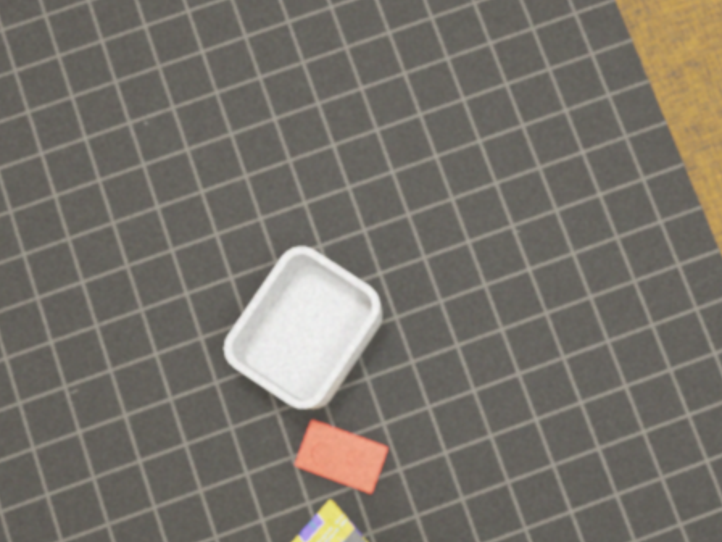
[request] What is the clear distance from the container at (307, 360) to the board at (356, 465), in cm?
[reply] 0.9 cm
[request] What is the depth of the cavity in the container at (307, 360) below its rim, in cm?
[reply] 4.6 cm
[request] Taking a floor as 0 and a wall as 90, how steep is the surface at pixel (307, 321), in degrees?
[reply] 0°
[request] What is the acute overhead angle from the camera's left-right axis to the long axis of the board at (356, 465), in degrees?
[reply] 20°
